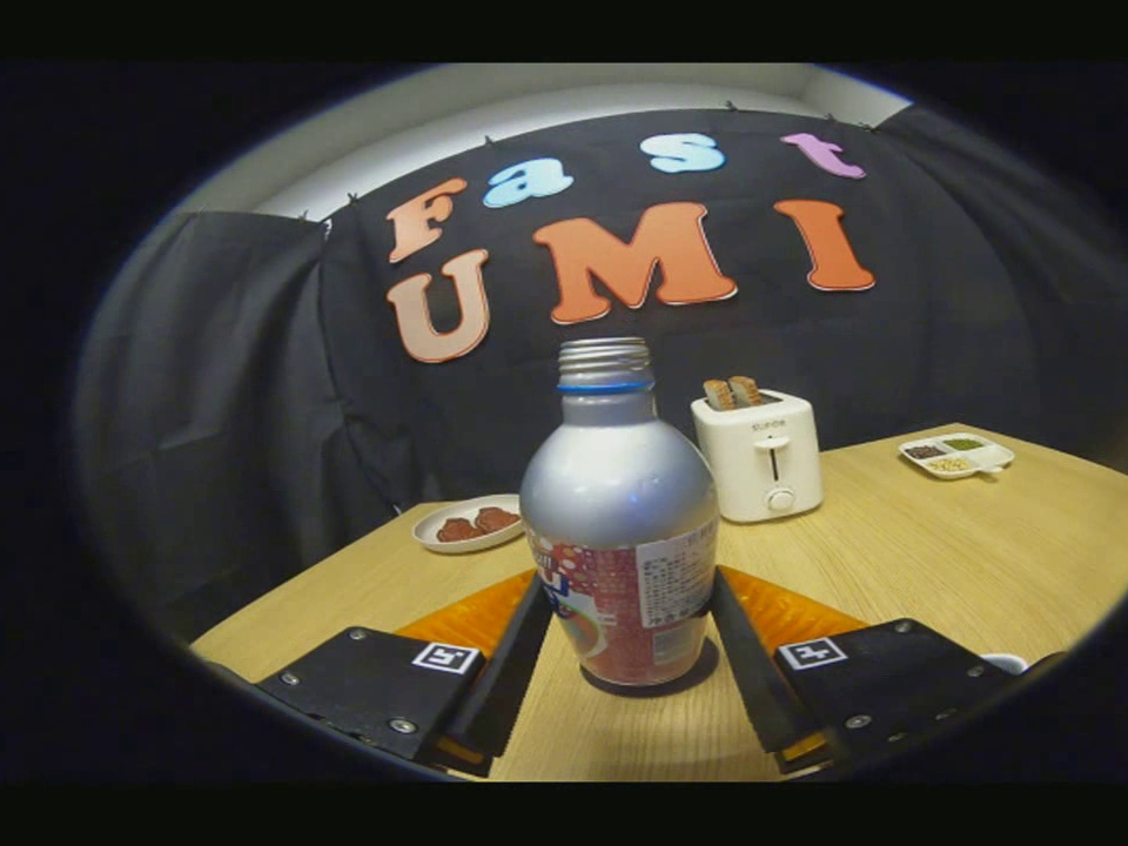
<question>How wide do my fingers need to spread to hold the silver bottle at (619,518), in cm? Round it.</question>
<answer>Around 6 centimetres</answer>
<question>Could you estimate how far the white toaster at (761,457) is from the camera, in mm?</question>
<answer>Around 432 millimetres</answer>
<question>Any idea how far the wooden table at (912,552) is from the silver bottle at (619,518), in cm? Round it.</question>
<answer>Around 35 centimetres</answer>
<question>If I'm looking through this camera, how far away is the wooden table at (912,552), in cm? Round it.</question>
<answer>Around 28 centimetres</answer>
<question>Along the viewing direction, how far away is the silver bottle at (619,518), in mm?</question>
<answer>Around 104 millimetres</answer>
